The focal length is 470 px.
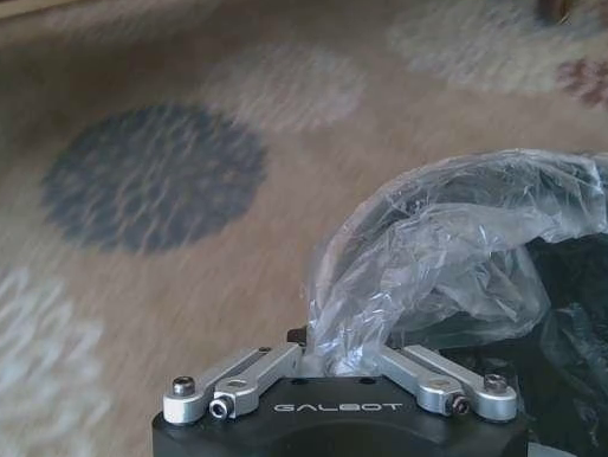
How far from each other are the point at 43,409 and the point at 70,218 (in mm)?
297

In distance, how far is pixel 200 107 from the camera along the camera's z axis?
904 millimetres

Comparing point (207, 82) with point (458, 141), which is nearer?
point (458, 141)

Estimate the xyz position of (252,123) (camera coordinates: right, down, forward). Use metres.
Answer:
(-0.096, -0.196, 0.872)

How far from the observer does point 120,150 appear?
813 mm

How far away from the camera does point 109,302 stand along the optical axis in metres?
0.609

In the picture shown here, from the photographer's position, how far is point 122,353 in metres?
0.563

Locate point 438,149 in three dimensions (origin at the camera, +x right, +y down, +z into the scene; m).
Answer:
(0.239, -0.140, 0.831)

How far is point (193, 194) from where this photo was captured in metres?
0.745

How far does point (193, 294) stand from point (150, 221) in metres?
0.153

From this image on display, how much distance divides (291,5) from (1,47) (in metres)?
0.699

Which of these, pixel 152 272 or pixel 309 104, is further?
pixel 309 104

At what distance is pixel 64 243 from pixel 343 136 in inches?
19.48

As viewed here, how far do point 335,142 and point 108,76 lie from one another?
0.515 m

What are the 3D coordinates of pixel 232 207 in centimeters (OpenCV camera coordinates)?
(-11.2, -3.2, 72.9)

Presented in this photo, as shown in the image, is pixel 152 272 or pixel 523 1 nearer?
pixel 152 272

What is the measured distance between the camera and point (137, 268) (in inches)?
25.46

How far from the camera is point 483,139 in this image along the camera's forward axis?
2.801 ft

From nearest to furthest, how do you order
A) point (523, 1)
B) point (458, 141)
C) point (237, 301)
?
point (237, 301) → point (458, 141) → point (523, 1)

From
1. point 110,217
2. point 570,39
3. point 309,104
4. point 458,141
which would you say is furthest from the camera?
point 570,39

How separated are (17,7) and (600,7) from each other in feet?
4.481

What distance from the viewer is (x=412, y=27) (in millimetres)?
1141

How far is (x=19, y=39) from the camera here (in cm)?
107.5
